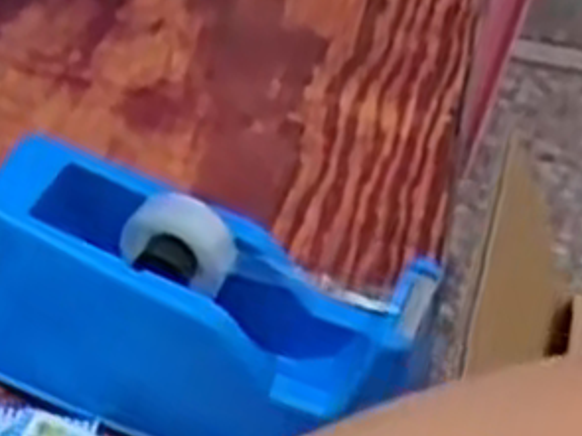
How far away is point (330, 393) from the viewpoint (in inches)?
22.65

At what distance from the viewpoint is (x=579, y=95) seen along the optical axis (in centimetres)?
215.5

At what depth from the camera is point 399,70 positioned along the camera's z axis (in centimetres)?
88.5

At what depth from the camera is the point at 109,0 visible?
0.927 m

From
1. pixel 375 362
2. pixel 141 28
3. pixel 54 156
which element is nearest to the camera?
pixel 375 362

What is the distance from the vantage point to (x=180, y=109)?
0.838 metres

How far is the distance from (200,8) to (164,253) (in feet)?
1.162

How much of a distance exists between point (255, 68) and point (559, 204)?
1072mm

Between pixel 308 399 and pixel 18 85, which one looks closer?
pixel 308 399

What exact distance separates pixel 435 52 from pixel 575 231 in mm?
973

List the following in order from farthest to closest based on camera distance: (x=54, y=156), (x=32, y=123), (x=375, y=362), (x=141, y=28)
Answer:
(x=141, y=28) → (x=32, y=123) → (x=54, y=156) → (x=375, y=362)

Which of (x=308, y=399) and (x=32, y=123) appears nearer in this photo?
(x=308, y=399)

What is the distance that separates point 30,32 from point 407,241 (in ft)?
0.976

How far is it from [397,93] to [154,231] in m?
0.299

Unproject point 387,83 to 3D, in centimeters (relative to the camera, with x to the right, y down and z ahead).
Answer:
(5.9, -8.2, 86.9)

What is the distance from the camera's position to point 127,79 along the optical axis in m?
0.862

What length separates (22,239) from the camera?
0.597 metres

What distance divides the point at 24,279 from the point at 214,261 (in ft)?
0.279

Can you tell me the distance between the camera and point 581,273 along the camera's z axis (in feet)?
5.848

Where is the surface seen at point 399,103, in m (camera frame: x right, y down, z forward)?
(0.065, -0.069, 0.862)

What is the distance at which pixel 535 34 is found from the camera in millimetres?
2233

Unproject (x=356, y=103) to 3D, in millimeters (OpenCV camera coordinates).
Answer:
(38, -68, 847)
